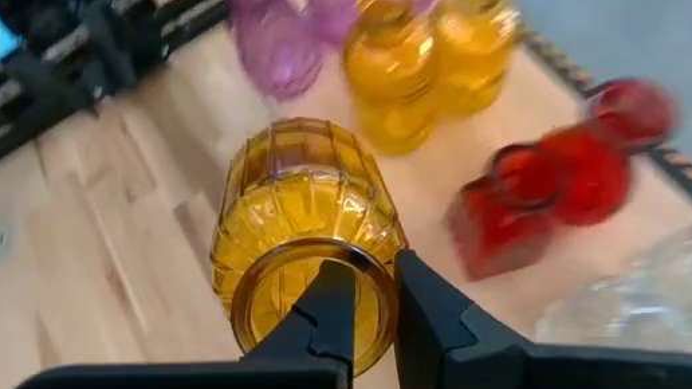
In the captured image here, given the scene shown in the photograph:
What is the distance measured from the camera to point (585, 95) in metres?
0.34

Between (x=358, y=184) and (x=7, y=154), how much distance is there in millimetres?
676

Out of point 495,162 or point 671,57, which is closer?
point 495,162

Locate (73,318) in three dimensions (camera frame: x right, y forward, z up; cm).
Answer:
(-31.6, 48.4, -14.3)

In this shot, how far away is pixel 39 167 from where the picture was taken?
0.57 metres

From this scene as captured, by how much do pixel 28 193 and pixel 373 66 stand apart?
20.84 inches

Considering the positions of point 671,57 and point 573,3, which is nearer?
point 671,57

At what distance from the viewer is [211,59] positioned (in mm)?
603

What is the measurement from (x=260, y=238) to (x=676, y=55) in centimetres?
174.7

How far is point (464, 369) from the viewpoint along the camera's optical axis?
0.06 metres

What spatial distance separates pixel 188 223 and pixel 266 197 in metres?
0.44

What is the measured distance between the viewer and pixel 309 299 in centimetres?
7.8

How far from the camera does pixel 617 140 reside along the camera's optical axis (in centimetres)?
23.9

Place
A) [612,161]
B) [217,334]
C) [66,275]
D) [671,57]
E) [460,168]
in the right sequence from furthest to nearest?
1. [671,57]
2. [66,275]
3. [217,334]
4. [460,168]
5. [612,161]

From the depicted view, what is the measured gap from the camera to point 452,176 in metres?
0.34

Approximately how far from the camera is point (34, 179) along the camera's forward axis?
0.57 meters

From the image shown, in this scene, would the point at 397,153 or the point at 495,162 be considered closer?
the point at 495,162

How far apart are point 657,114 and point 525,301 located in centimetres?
13.6

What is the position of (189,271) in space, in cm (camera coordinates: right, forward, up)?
(-17.9, 48.9, -8.8)

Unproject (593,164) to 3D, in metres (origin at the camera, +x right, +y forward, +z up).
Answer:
(0.140, 0.251, 0.017)

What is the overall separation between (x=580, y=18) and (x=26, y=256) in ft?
5.57

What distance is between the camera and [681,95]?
135.6 cm

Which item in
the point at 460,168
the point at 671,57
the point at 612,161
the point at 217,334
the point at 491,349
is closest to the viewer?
the point at 491,349
